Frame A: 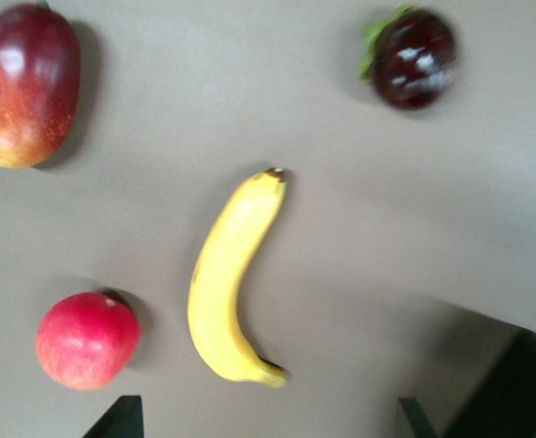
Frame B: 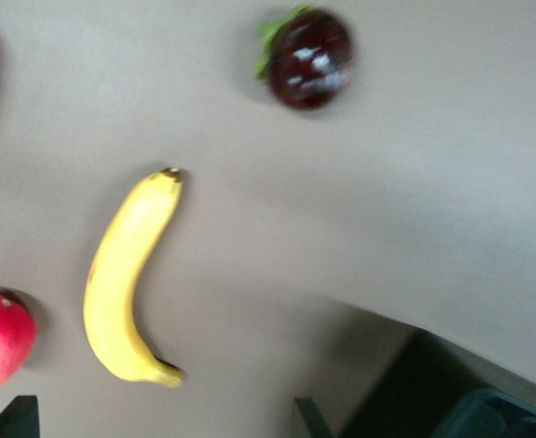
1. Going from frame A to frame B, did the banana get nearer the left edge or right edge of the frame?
left edge
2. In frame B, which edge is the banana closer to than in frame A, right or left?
left
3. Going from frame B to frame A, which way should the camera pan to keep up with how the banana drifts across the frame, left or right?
right
